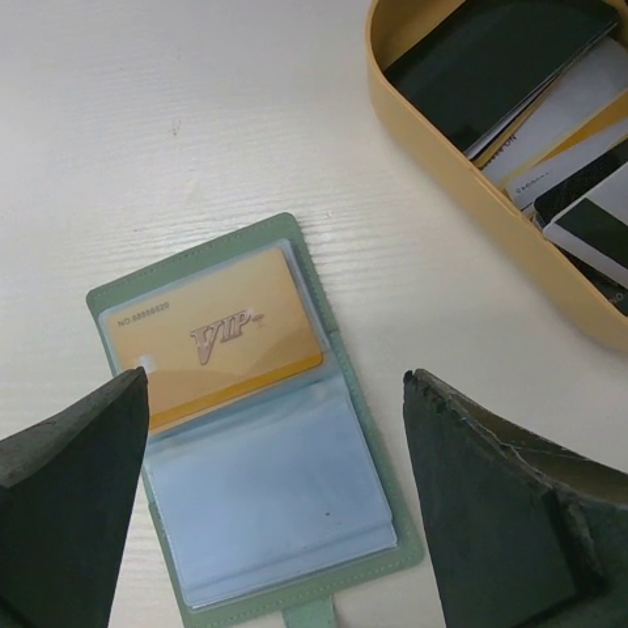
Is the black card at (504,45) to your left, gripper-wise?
Nope.
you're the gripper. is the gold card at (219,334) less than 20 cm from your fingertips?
Yep.
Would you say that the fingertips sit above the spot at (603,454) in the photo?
Yep.
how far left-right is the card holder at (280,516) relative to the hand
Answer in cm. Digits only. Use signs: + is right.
0.2
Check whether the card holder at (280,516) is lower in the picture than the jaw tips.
Yep.
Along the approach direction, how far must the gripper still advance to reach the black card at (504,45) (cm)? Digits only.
15.8
